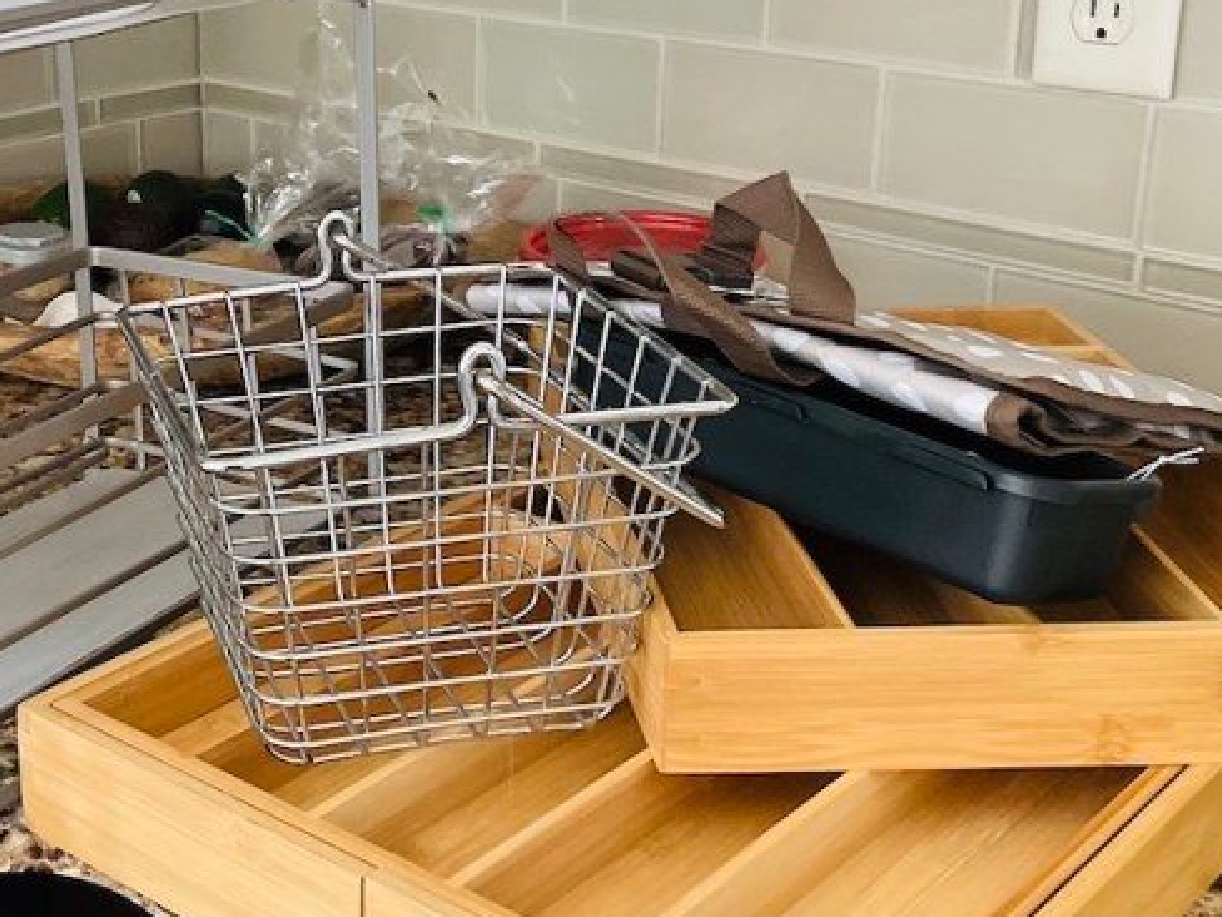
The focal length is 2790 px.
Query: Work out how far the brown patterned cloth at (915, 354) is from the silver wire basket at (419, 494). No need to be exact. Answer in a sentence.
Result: Between the brown patterned cloth at (915, 354) and the silver wire basket at (419, 494), the distance is 7 inches.
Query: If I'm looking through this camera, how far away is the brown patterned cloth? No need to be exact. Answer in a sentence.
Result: The image puts the brown patterned cloth at a depth of 36 inches.
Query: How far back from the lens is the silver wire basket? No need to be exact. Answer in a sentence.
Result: The camera sees the silver wire basket at a depth of 35 inches.
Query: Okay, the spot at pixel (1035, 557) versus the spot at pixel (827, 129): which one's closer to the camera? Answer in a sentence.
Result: Out of the spot at pixel (1035, 557) and the spot at pixel (827, 129), closest to the camera is the spot at pixel (1035, 557).
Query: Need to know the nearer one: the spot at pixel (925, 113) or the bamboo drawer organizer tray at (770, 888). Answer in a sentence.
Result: When the spot at pixel (925, 113) and the bamboo drawer organizer tray at (770, 888) are compared by distance to the camera, the closer is the bamboo drawer organizer tray at (770, 888).
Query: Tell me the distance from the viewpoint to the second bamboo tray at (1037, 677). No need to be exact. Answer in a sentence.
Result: The range from the camera to the second bamboo tray at (1037, 677) is 34 inches.
